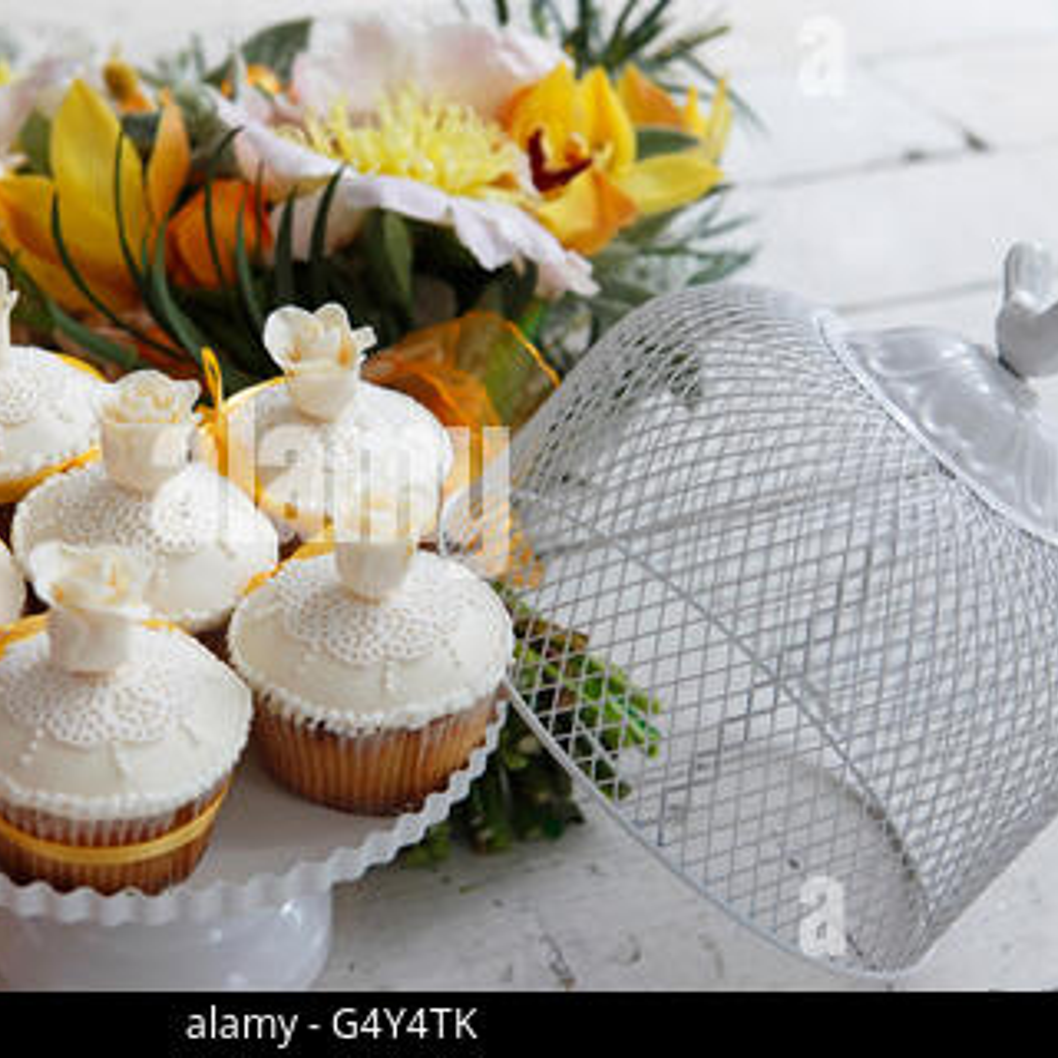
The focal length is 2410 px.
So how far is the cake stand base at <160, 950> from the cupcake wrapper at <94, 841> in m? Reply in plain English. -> Estimated: 0.079 m.
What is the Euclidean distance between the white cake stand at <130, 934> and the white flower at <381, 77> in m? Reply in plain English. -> About 0.302 m.
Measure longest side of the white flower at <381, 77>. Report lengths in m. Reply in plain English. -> around 0.132 m
